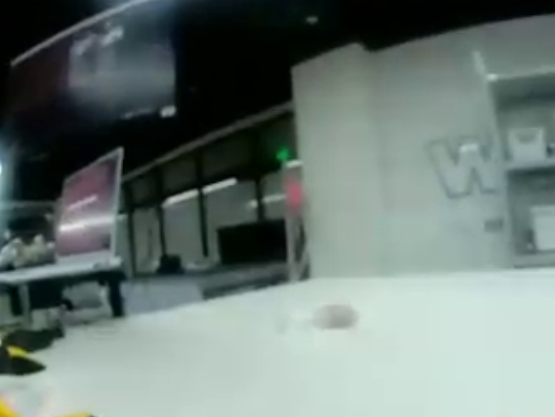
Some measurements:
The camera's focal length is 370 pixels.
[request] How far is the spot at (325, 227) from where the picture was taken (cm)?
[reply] roughly 303.4 centimeters
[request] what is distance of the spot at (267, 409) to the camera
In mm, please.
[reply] roughly 257 millimeters
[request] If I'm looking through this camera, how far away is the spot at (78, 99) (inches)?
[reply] roughly 30.6 inches
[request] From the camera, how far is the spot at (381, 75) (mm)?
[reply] roughly 3010 millimeters
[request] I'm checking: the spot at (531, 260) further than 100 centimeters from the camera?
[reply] yes
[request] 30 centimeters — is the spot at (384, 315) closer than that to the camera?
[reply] no
